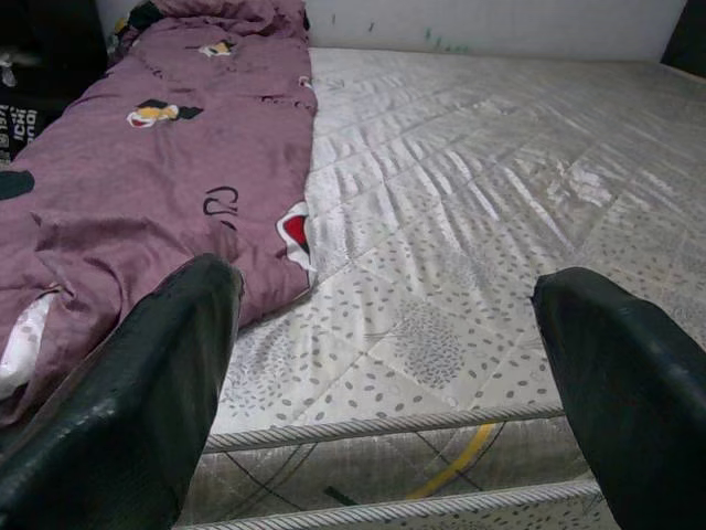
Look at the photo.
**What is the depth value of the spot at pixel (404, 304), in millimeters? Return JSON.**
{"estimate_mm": 472}

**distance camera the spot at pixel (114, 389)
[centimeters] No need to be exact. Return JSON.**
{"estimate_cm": 6}

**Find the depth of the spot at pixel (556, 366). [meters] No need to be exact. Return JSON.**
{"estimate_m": 0.10}

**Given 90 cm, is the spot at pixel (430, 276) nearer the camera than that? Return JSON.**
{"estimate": true}

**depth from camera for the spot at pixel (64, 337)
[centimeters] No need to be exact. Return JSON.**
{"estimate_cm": 31}

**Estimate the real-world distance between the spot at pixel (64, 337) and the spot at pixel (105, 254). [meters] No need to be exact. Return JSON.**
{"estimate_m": 0.08}

